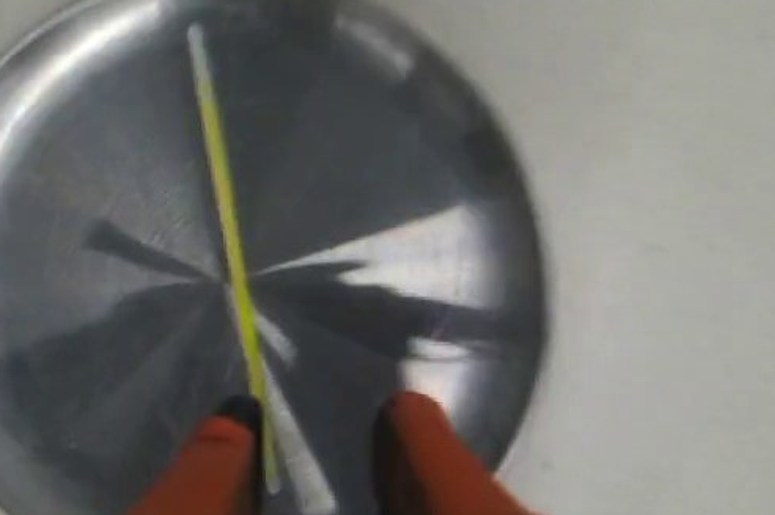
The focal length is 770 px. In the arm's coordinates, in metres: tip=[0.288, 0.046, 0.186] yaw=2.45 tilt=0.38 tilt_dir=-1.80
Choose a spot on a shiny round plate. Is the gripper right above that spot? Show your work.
Shiny round plate: pixel (76, 339)
Going straight down, the gripper lands at: (399, 322)
Error right in the picture ≈ -0.134 m
Error up in the picture ≈ -0.012 m
Picture right, in the arm's axes = (cos(yaw), sin(yaw)) = (cos(2.45), sin(2.45)) = (-0.770, 0.638)
Picture up, in the arm's axes = (-sin(yaw), cos(yaw)) = (-0.638, -0.770)
Move = error right × picture right + error up × picture up = -0.134 × (-0.770, 0.638) + (-0.012) × (-0.638, -0.770) = (0.111, -0.076) m
Goal = tip + move = (0.288, 0.046) + (0.111, -0.076) = (0.399, -0.030) m
Distance to move = √(0.111² + (-0.076)²) = 0.135 m
Lined up (within 0.02 m)? 0.135 ≥ 0.02, so no
